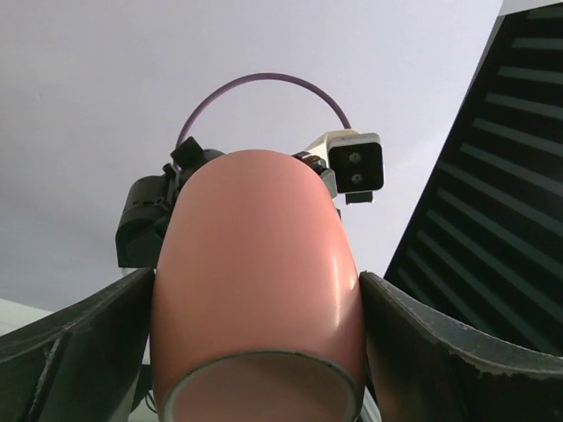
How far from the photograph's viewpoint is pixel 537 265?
1917 mm

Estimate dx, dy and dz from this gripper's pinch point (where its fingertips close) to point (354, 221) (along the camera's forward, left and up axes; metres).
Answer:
(0.673, -0.167, 0.001)

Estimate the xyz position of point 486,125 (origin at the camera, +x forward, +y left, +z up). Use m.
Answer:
(2.356, -1.271, 0.531)

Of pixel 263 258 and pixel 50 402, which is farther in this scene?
pixel 263 258

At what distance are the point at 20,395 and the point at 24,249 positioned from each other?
0.767 metres

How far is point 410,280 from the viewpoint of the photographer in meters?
2.704

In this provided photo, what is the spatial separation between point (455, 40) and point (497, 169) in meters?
1.794

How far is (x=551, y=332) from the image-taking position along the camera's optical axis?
5.882 ft

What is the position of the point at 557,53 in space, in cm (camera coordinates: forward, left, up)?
(198.0, -143.5, 82.2)

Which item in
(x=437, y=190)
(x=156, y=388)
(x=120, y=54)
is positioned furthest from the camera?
(x=437, y=190)

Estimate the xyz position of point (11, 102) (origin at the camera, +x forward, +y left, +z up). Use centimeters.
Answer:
(60.4, 43.8, 17.6)

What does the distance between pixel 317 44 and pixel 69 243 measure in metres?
0.588

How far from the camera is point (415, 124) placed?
765mm

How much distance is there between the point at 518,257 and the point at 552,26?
124.4cm

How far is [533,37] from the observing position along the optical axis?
2123 millimetres

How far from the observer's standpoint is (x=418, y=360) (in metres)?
0.084

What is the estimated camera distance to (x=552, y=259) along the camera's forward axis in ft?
6.107

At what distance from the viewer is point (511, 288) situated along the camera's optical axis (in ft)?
6.608

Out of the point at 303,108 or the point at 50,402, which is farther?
the point at 303,108

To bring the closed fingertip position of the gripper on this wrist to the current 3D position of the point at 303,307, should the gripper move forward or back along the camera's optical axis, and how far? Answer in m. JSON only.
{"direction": "back", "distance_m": 0.043}

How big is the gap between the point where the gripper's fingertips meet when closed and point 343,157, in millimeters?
187

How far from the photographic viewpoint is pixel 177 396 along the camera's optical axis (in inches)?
3.98

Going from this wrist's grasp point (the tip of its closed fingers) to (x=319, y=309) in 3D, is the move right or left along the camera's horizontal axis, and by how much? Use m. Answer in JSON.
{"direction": "right", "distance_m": 0.020}

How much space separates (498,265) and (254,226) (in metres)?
2.349

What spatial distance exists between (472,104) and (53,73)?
2530 millimetres

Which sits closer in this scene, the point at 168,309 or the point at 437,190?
the point at 168,309

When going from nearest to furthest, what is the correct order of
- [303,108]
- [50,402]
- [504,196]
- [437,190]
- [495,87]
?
[50,402] < [303,108] < [504,196] < [495,87] < [437,190]
